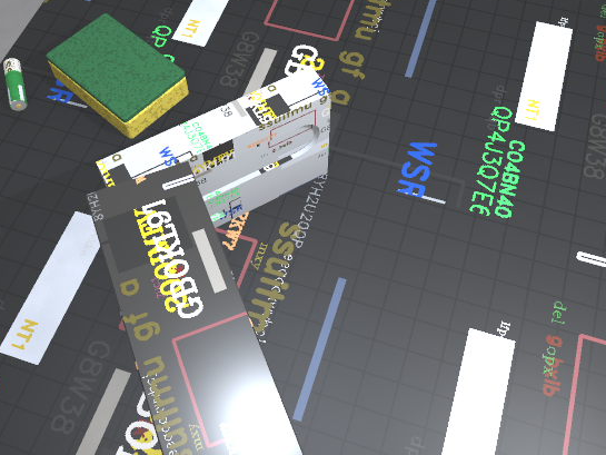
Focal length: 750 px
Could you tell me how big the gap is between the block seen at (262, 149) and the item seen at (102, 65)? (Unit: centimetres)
8 centimetres.
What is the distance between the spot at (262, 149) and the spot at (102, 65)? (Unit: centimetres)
18 centimetres.
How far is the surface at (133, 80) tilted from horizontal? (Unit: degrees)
0°.
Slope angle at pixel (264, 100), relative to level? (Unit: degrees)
0°.
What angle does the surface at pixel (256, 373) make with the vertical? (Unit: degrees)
90°.
